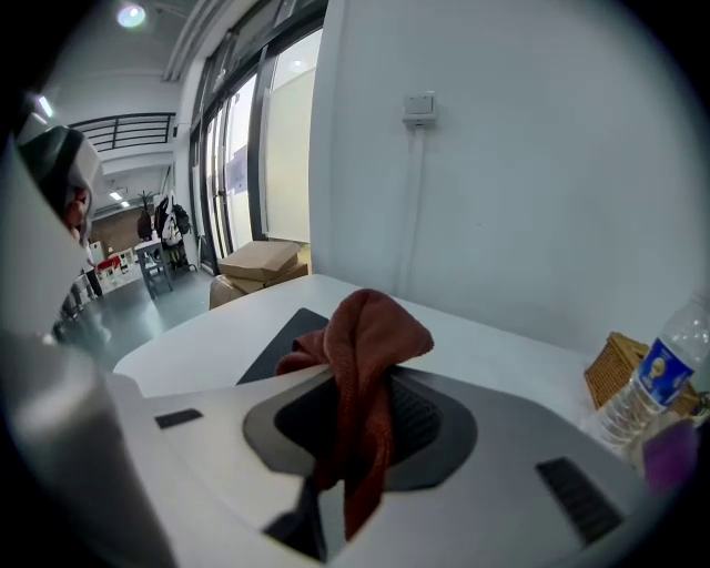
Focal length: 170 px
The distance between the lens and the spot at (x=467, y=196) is thirty-four centimetres.
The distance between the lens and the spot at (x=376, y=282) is fifty-four centimetres.
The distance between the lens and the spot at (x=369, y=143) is forty centimetres.
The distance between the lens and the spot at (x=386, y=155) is thirty-nine centimetres.
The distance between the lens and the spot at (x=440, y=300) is forty-six centimetres.
